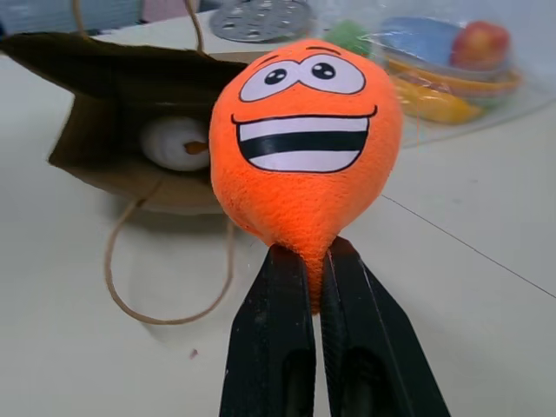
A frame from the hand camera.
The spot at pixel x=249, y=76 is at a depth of 4.9 inches.
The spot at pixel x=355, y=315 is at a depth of 2.6 inches.
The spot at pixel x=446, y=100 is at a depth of 16.9 inches.
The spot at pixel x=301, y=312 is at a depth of 2.6 inches.
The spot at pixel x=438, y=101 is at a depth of 16.9 inches.
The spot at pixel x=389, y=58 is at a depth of 17.8 inches.
